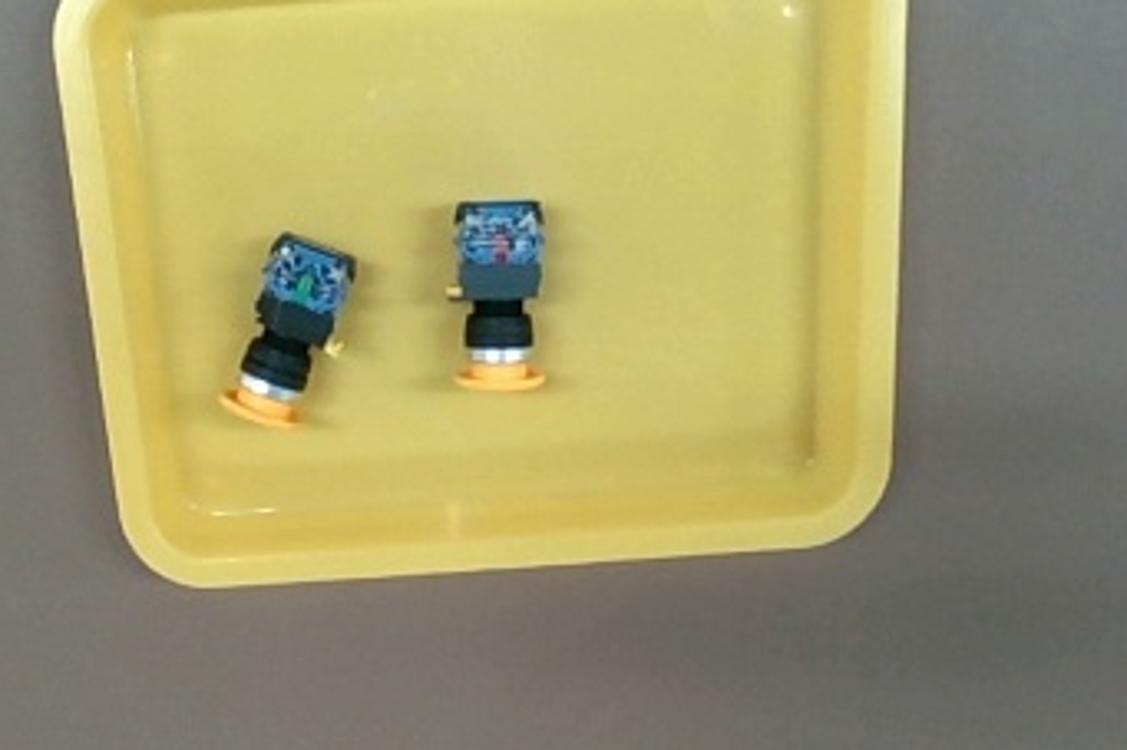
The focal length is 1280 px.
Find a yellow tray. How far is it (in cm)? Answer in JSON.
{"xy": [784, 140], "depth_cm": 53.6}
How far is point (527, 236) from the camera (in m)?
0.518
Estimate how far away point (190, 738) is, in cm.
61.9
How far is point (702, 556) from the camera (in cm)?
58.9
